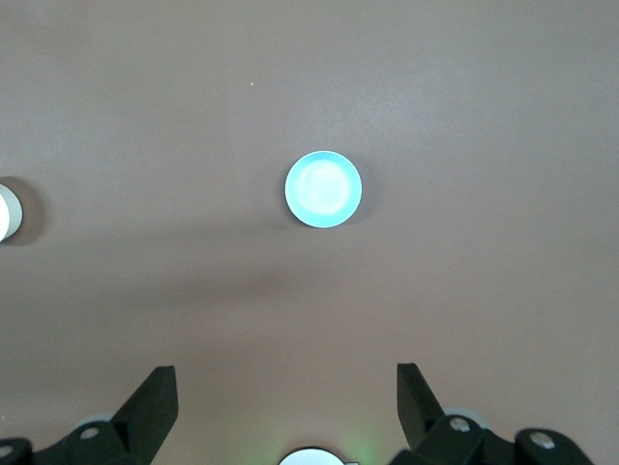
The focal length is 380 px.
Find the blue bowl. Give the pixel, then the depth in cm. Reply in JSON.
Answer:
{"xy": [324, 189], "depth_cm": 61.2}

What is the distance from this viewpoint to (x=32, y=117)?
0.610m

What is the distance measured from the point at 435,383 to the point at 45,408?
74.1 centimetres

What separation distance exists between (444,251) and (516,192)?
0.505 ft

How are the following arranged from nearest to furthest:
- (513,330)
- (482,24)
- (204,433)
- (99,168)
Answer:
(482,24) → (99,168) → (513,330) → (204,433)

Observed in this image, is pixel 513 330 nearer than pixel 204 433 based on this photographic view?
Yes

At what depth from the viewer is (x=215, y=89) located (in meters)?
0.599

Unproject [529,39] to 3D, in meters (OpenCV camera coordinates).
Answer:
(0.339, -0.304, 0.578)

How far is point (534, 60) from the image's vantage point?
584mm

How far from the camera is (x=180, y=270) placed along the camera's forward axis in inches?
25.83

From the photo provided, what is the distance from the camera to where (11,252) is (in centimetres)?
65.3

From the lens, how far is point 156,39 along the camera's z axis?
0.585m

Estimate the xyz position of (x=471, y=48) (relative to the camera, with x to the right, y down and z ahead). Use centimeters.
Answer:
(25.0, -29.0, 58.2)

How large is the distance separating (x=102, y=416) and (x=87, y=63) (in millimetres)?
635

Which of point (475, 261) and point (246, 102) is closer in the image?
point (246, 102)

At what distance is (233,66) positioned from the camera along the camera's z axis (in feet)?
1.942

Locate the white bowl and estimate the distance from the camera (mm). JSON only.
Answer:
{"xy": [8, 212], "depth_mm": 592}

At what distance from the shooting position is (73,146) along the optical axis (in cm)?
61.8

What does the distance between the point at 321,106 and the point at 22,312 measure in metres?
0.648
